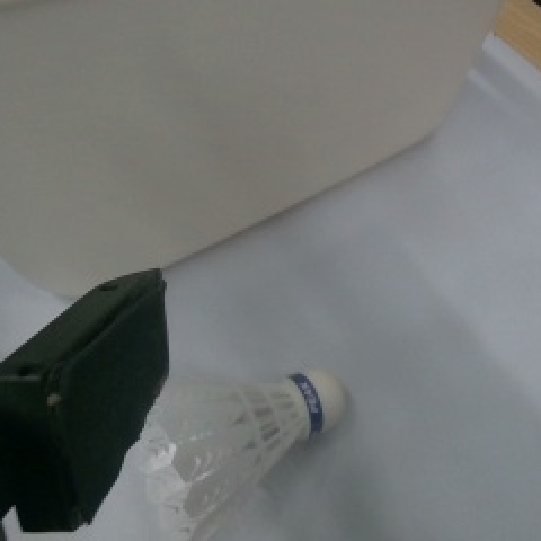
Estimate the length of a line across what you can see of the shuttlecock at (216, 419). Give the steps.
Real span ≈ 4.1 cm
Endpoints: (186, 384), (264, 473)
Span in pixels = √((264 − 186)² + (473 − 384)²) = 118 px
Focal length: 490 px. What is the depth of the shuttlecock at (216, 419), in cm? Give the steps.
Distance = focal length × real span / span in pixels = 490 × 4.1 / 118 = 17.0 cm
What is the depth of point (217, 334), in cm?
22.3
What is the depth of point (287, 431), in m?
0.180
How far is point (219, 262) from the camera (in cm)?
24.0
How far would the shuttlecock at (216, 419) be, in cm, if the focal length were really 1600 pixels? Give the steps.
Distance = focal length × real span / span in pixels = 1600 × 4.1 / 118 = 55.6 cm
